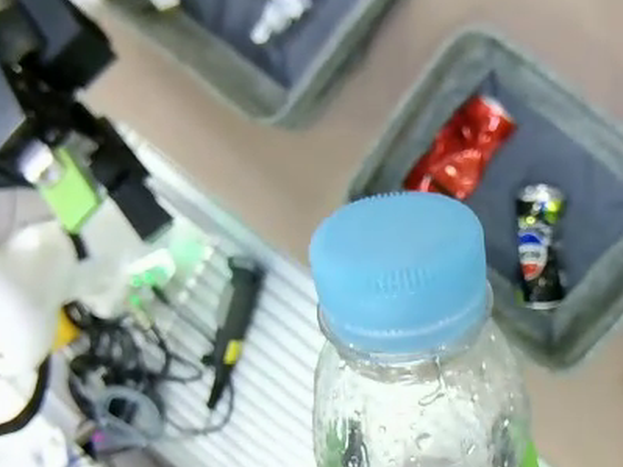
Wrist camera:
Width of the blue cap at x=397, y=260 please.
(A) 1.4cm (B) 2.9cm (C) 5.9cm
(B) 2.9cm

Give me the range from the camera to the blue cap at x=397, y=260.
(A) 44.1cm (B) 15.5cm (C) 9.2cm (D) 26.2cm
(C) 9.2cm

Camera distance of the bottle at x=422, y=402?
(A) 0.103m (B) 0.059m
(A) 0.103m

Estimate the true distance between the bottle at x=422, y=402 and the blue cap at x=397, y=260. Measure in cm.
2.7cm

